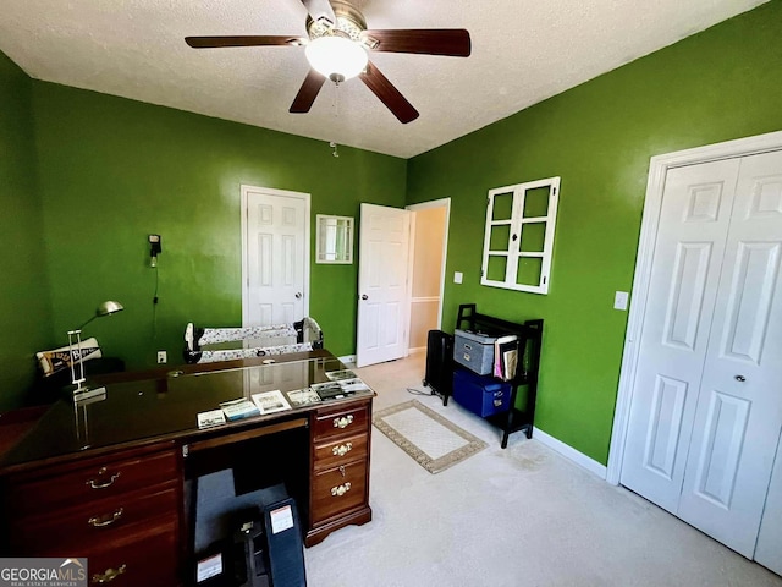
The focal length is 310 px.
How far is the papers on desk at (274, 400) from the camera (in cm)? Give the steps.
Opposite edges: (255, 405), (286, 399)
Real size: about 15.1 cm
Size in pixels = sqrt((286 - 255)^2 + (405 - 399)^2) = 32 px
Distance = focal length * real size / size in pixels = 310 * 15.1 / 32 = 146.3 cm
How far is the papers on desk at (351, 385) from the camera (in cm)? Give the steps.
Opposite edges: (336, 381), (370, 389)
Real size: about 18.6 cm
Size in pixels = sqrt((370 - 336)^2 + (389 - 381)^2) = 35 px
Distance = focal length * real size / size in pixels = 310 * 18.6 / 35 = 164.7 cm
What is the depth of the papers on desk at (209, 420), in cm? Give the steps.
Opposite edges: (197, 422), (225, 416)
Real size: about 12.1 cm
Size in pixels = sqrt((225 - 197)^2 + (422 - 416)^2) = 29 px
Distance = focal length * real size / size in pixels = 310 * 12.1 / 29 = 129.3 cm
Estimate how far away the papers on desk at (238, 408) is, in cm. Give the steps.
Opposite edges: (223, 412), (256, 406)
Real size: about 15.1 cm
Size in pixels = sqrt((256 - 223)^2 + (412 - 406)^2) = 34 px
Distance = focal length * real size / size in pixels = 310 * 15.1 / 34 = 137.7 cm
